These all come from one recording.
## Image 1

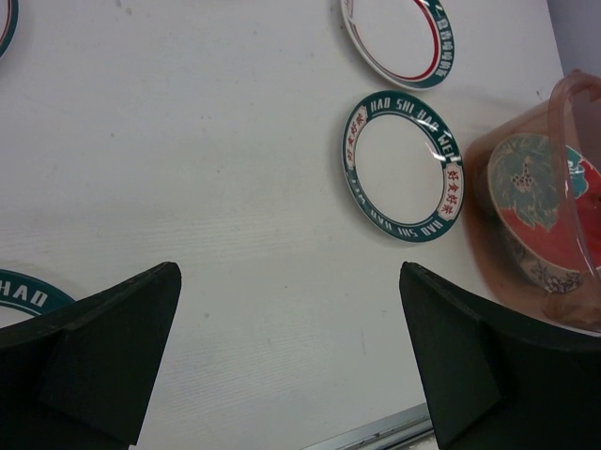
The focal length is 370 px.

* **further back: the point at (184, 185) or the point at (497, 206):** the point at (497, 206)
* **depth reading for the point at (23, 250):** 28.6 cm
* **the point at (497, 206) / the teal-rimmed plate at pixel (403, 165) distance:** 14.2 cm
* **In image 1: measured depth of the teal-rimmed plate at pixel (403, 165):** 47.6 cm
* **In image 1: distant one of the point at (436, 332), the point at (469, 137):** the point at (469, 137)
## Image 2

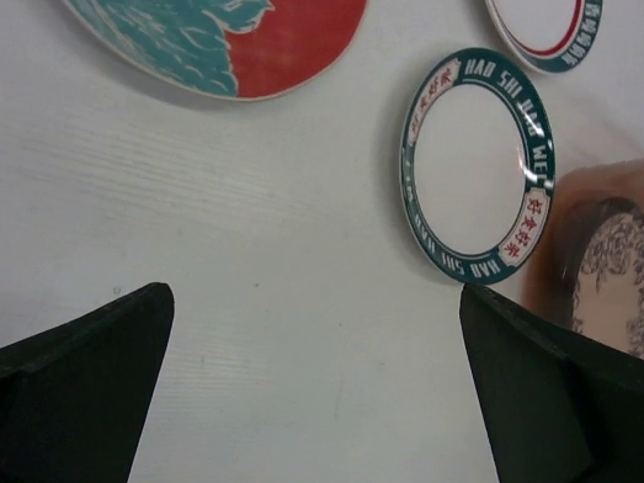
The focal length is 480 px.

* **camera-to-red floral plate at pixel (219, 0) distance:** 28.1 cm
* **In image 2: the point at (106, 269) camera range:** 26.4 cm
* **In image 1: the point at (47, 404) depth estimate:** 7.3 cm
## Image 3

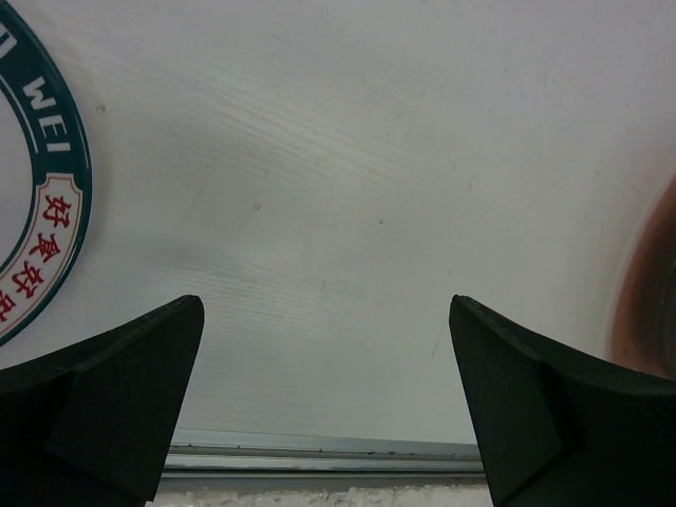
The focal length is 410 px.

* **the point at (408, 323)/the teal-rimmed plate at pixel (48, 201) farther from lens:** the point at (408, 323)
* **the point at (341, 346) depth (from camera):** 28.8 cm
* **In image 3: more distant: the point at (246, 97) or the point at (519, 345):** the point at (246, 97)
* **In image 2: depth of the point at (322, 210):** 33.7 cm
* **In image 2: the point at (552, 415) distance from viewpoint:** 8.8 cm
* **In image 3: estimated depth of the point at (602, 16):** 32.2 cm
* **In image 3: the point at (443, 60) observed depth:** 27.2 cm
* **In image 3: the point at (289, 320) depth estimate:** 26.7 cm
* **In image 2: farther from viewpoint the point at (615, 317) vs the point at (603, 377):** the point at (615, 317)
